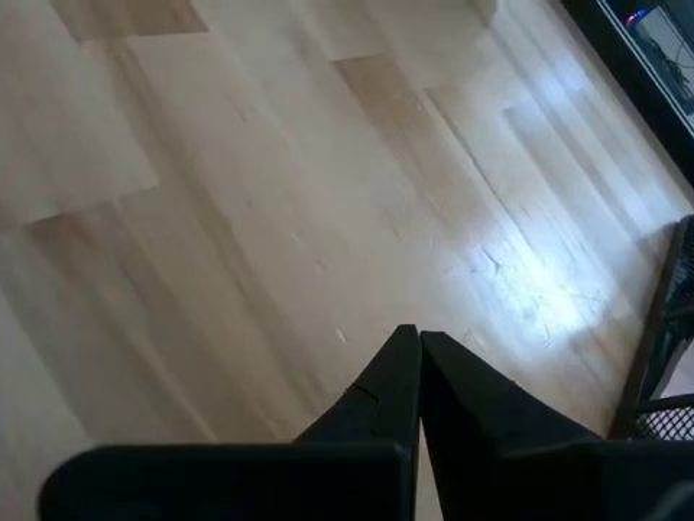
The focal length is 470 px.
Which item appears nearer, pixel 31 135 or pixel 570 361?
pixel 31 135

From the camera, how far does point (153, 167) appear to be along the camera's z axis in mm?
135

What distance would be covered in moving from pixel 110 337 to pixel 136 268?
1.9cm

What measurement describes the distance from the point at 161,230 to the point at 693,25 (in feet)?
9.586

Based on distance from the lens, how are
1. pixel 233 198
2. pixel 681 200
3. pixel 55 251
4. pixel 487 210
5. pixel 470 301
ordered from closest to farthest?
pixel 55 251, pixel 233 198, pixel 470 301, pixel 487 210, pixel 681 200

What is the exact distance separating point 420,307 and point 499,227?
66mm

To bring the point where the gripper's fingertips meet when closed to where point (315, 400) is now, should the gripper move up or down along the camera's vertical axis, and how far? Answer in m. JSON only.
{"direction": "down", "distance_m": 0.020}

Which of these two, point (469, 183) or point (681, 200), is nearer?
point (469, 183)

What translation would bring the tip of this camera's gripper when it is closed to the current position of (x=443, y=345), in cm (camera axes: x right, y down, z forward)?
(0.1, -0.2, -1.7)

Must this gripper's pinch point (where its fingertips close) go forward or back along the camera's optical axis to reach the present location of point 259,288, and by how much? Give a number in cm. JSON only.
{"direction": "forward", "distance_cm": 2.8}

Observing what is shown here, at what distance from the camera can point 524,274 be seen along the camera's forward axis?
0.199 metres

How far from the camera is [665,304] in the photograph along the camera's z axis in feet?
0.758

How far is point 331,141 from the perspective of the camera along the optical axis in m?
0.174

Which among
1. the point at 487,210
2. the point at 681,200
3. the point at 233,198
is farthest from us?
the point at 681,200

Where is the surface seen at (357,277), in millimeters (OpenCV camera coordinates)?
(4, 5, 155)

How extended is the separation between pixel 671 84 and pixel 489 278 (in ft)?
9.926

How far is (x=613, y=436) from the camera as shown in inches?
7.26

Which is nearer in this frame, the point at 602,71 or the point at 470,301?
the point at 470,301

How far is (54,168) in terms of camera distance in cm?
12.2

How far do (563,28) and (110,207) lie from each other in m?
0.352

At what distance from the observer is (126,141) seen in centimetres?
13.4

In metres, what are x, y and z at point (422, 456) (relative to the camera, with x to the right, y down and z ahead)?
(0.023, 0.058, 0.137)

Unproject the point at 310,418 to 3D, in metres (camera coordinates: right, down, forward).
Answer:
(-0.010, 0.043, 0.128)

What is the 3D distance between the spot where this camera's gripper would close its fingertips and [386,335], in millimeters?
43

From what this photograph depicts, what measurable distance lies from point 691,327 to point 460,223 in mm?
141

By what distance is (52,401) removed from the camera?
10.2 cm

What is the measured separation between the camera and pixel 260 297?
135mm
